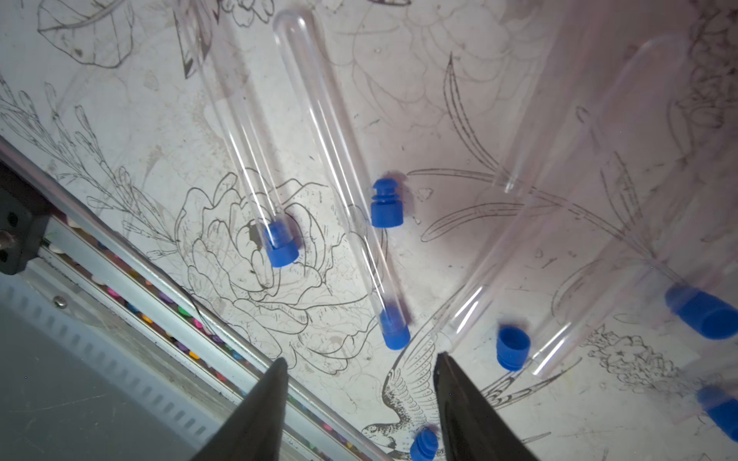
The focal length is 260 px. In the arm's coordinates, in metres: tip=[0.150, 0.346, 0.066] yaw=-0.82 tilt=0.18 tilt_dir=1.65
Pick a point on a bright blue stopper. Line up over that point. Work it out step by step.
Bright blue stopper: pixel (281, 250)
Going straight down, the gripper lands at: (378, 283)
Error right in the image ≈ -0.049 m
Error up in the image ≈ 0.022 m
Image right, in the arm's axes = (cos(yaw), sin(yaw)) = (cos(-0.82), sin(-0.82)) = (0.682, -0.731)
Image up, in the arm's axes = (-sin(yaw), cos(yaw)) = (0.731, 0.682)
Move = error right × image right + error up × image up = -0.049 × (0.682, -0.731) + 0.022 × (0.731, 0.682) = (-0.017, 0.051) m
New position = tip + move = (0.150, 0.346) + (-0.017, 0.051) = (0.133, 0.397) m
Length of the move = √((-0.017)² + 0.051²) = 0.054 m
Lined up already (within 0.02 m)? 0.054 ≥ 0.02, so no
